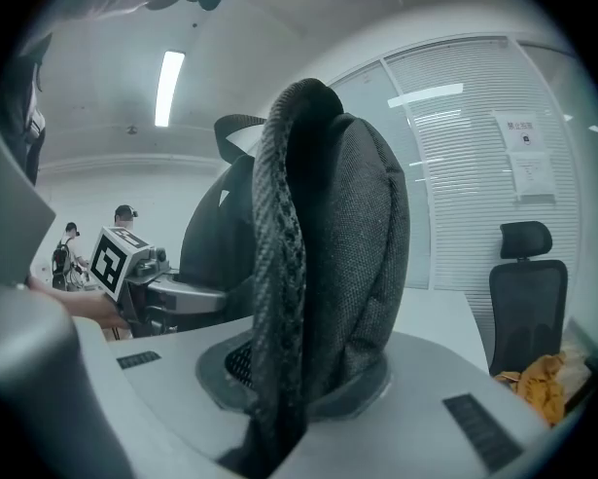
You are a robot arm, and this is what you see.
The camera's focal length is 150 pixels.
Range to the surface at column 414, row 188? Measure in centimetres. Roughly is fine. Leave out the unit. 69
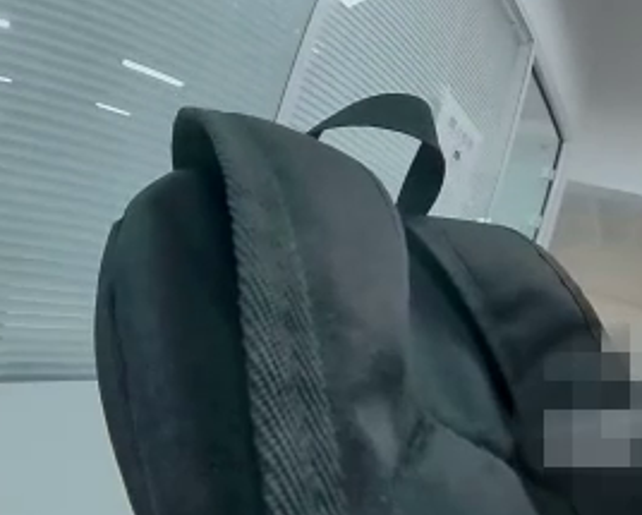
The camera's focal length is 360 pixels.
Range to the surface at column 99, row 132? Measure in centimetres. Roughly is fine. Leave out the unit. 56
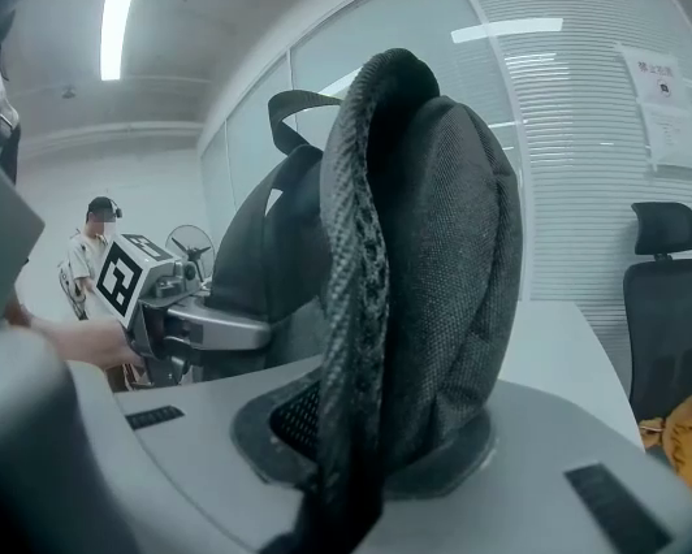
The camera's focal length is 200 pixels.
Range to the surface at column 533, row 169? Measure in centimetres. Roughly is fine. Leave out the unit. 42
